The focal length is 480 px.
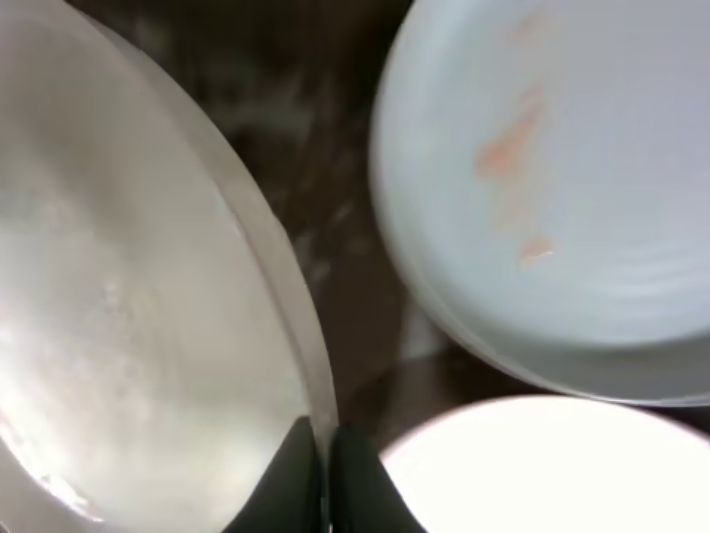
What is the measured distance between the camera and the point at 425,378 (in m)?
0.212

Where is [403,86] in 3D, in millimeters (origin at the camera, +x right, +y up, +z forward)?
(18, 67, 180)

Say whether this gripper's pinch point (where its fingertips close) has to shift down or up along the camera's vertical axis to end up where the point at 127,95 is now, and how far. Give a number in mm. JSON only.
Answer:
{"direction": "up", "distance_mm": 69}

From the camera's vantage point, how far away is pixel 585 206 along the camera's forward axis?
0.190m

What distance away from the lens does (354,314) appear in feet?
0.709

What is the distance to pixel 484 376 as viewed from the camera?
0.207 metres

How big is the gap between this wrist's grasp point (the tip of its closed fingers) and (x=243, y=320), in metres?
0.031

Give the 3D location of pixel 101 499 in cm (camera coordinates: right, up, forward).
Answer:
(-7.9, -7.3, 14.5)

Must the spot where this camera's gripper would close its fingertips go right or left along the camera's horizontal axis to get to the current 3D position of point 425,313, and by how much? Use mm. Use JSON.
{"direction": "right", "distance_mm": 36}

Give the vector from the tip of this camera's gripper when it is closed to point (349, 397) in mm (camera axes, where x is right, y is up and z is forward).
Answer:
(3, -25, 124)

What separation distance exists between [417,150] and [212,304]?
11.5 centimetres

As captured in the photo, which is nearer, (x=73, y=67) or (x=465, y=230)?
(x=73, y=67)

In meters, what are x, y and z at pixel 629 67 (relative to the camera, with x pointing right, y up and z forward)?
(0.099, 0.072, 0.179)

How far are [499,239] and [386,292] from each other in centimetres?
5.2

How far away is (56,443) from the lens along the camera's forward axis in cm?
14.4

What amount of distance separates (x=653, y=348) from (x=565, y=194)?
0.227 feet

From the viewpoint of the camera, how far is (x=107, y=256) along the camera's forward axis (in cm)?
11.6

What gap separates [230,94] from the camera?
0.221 m

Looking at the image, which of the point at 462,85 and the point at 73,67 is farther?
the point at 462,85

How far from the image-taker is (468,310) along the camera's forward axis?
203mm

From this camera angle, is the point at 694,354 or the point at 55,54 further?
the point at 694,354

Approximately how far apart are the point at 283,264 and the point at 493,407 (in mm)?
142

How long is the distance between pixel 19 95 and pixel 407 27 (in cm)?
12.5

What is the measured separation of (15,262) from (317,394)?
0.098 meters

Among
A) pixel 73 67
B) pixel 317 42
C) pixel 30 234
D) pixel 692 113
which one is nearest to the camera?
pixel 73 67

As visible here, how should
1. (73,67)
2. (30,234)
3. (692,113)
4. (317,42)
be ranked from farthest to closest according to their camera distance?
(317,42) → (692,113) → (30,234) → (73,67)

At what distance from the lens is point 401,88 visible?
0.180 meters
